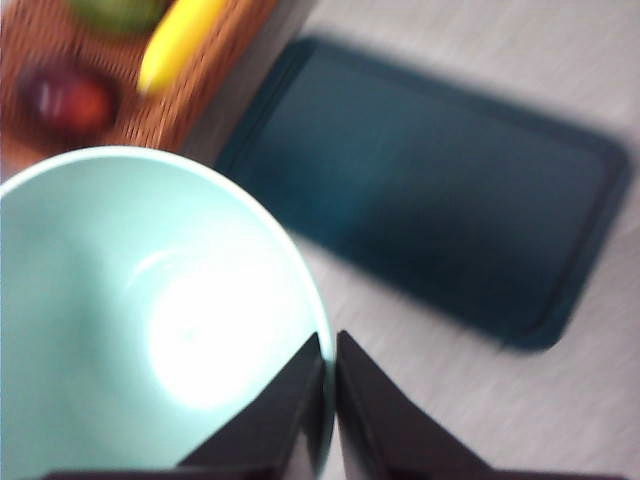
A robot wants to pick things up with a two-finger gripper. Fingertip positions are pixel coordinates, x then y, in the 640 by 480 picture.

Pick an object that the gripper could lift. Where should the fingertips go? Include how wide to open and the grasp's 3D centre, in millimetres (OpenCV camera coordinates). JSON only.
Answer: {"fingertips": [[41, 145], [107, 57]], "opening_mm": 85, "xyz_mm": [-195, -106, 349]}

